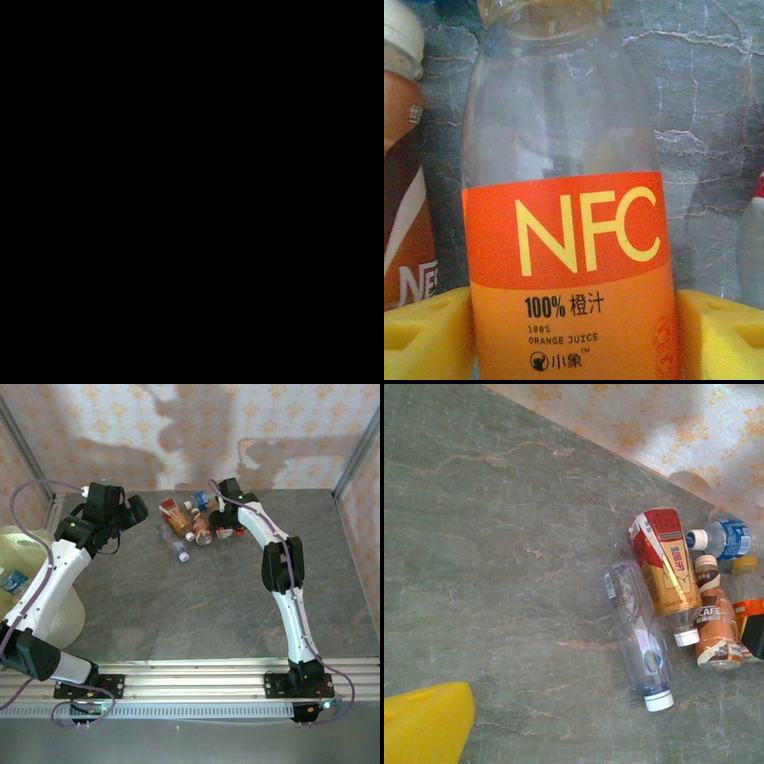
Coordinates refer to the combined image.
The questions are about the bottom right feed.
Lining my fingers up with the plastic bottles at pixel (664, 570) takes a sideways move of five centimetres right.
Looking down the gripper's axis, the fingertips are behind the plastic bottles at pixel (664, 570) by twenty-nine centimetres.
